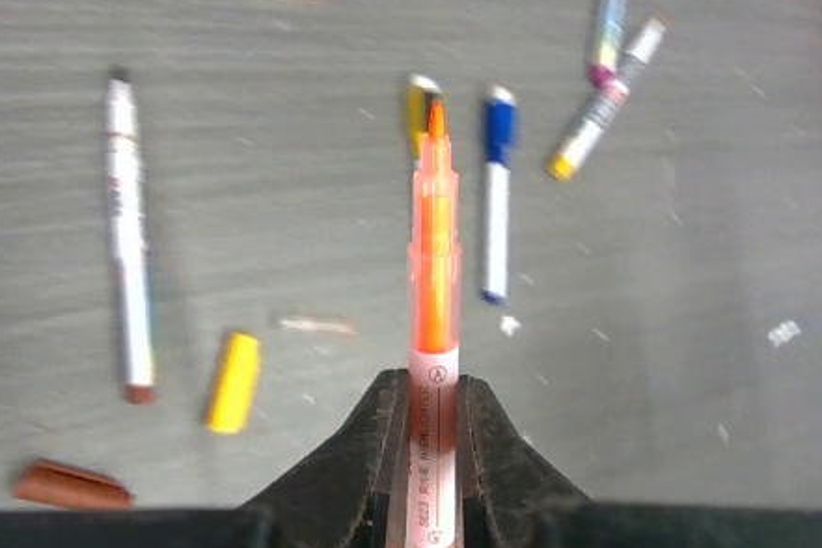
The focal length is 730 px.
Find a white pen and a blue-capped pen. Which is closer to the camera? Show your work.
White pen: pixel (127, 232), depth ≈ 28.8 cm
Blue-capped pen: pixel (500, 101), depth ≈ 37.4 cm
Comparison: 28.8 < 37.4
Answer: white pen
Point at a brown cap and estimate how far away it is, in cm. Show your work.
Location: (53, 483)
Endpoints: (19, 477), (131, 497)
Size in the image = √((131 - 19)² + (497 - 477)²) = 114 px
True size ≈ 4.1 cm
Distance from the camera = focal length × true size / size in the image = 730 × 4.1 / 114 = 26.3 cm
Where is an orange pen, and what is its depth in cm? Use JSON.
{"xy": [433, 250], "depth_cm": 13.1}
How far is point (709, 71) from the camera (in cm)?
47.2
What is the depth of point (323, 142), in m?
0.339
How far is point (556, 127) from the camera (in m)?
0.408
